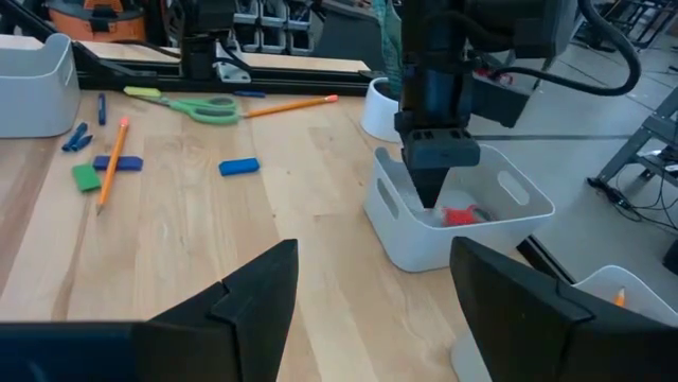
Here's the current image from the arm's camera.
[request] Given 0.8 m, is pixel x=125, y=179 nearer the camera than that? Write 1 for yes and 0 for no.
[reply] 1
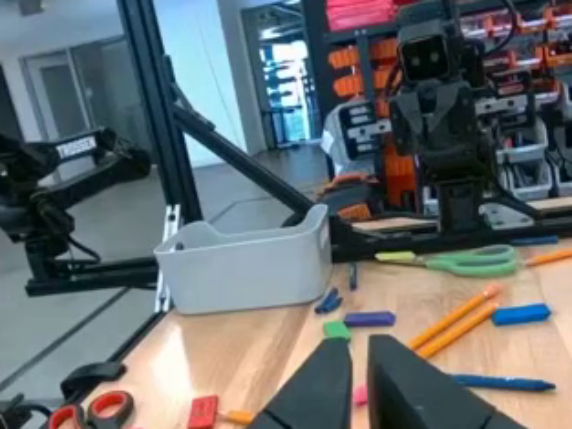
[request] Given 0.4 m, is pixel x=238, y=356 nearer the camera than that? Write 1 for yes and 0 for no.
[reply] 0
